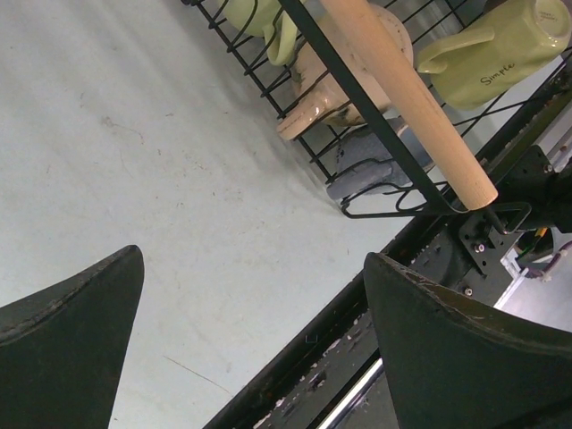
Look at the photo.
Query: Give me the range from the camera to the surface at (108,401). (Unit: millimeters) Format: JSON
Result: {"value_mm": 113}
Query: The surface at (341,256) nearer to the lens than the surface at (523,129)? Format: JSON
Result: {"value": true}
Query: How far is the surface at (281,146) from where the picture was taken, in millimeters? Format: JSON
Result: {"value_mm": 397}
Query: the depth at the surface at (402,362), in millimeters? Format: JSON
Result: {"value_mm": 113}
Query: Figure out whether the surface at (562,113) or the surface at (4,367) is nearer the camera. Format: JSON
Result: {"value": "surface at (4,367)"}
